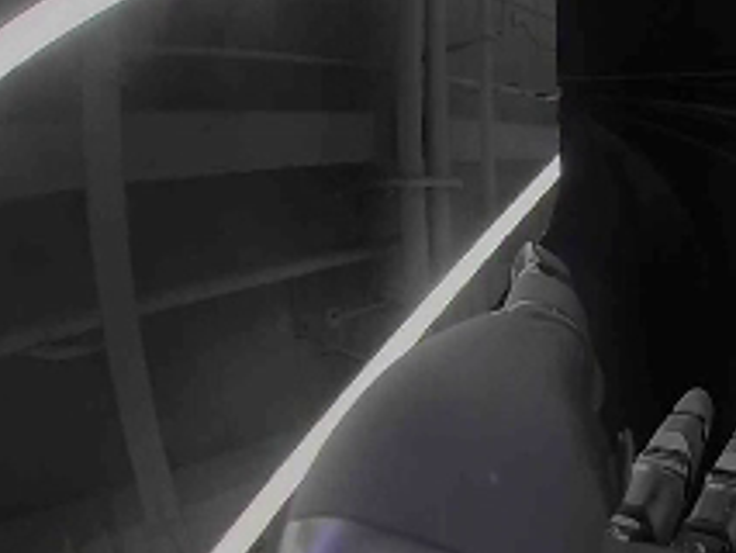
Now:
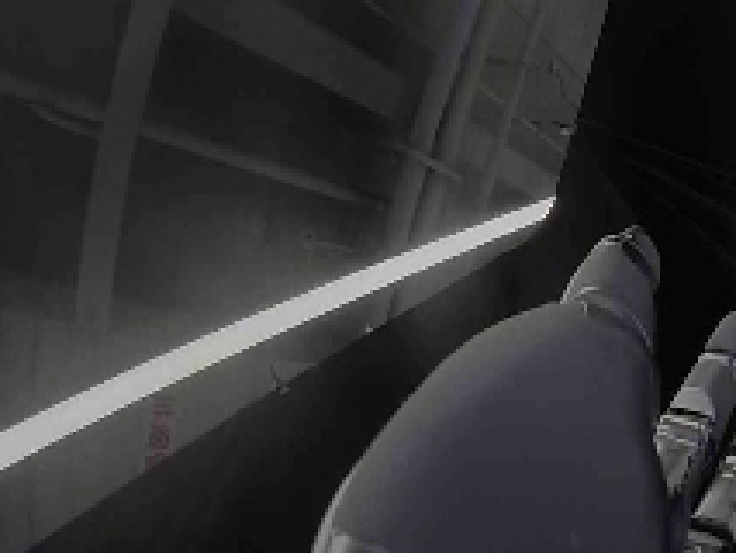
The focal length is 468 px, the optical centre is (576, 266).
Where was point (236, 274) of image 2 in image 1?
[280, 386]
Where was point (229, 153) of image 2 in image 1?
[232, 281]
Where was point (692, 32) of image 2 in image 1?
out of view
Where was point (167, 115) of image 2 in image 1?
[160, 282]
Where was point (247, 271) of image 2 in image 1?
[288, 378]
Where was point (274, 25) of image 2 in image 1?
[229, 136]
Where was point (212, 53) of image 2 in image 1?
[180, 199]
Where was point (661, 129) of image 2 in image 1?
[648, 50]
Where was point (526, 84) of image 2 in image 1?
[495, 51]
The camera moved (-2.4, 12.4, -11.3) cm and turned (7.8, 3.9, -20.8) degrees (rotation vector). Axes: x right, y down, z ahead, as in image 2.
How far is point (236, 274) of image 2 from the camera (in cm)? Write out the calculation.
In image 1: (280, 386)
Lens distortion: too large to triangulate
Depth by eye ≈ 193.6 cm
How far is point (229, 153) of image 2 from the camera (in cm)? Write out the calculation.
In image 1: (232, 281)
Lens distortion: too large to triangulate
Depth by eye ≈ 175.9 cm
